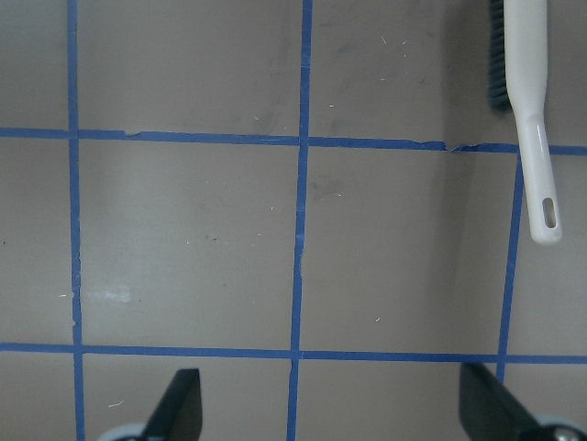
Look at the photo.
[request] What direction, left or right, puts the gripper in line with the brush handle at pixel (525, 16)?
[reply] Right.
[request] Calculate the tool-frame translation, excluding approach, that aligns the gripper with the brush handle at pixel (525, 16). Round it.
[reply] 20 centimetres to the right / 22 centimetres up.
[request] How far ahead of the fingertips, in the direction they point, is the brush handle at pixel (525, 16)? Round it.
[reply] ~26 centimetres.
